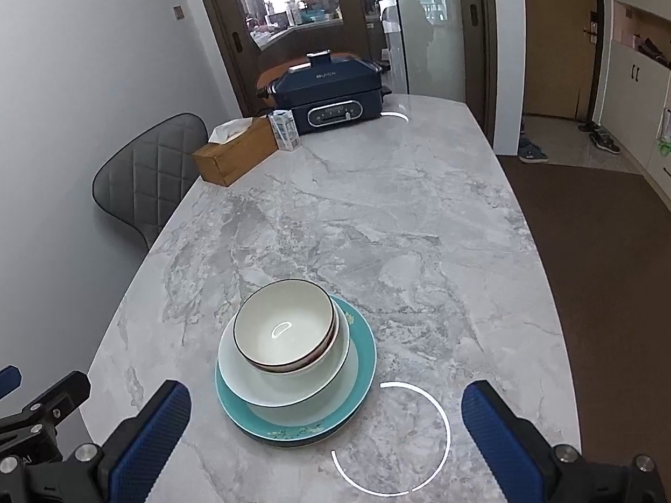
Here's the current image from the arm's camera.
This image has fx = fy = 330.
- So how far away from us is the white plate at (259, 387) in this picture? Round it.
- ~34 cm
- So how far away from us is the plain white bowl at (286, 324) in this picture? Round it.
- ~36 cm
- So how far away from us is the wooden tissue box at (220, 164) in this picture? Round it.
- ~74 cm
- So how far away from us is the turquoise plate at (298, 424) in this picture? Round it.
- ~37 cm
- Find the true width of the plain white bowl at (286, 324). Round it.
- ~12 cm
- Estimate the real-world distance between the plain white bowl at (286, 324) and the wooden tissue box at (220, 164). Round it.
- ~55 cm
